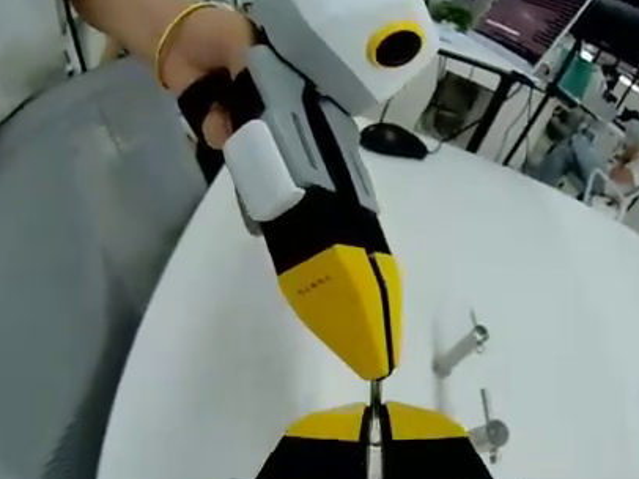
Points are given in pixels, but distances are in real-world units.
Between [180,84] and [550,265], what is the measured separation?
477 mm

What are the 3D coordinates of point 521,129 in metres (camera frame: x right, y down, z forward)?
(1.269, -0.730, 1.779)

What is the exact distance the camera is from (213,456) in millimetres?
176

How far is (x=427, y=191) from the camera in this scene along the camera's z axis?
0.435 m

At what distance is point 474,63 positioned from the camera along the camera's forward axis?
19.97 inches

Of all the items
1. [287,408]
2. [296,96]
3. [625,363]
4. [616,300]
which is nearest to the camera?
[296,96]

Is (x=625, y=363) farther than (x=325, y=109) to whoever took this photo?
Yes

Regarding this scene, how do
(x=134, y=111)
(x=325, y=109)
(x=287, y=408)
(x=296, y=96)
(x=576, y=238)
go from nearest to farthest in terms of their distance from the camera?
(x=296, y=96)
(x=325, y=109)
(x=287, y=408)
(x=134, y=111)
(x=576, y=238)

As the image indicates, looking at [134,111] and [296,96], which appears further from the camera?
[134,111]

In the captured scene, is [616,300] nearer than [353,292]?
No

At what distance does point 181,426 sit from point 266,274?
0.146 meters

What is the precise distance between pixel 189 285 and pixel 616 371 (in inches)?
19.60

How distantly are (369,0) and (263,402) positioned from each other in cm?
23.8

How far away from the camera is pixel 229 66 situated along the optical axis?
13.6 cm

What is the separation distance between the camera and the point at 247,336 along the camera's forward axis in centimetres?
24.4

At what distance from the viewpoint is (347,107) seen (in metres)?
0.165

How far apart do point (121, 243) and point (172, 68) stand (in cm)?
15.7

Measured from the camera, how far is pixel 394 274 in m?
0.132

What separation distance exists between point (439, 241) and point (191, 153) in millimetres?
294

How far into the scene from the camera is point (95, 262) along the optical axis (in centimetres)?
21.8

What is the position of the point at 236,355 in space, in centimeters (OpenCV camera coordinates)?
(-6.3, 8.4, 23.1)

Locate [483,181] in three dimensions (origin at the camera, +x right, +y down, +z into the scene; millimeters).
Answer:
(270, -99, 501)

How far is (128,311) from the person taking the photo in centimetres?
24.3
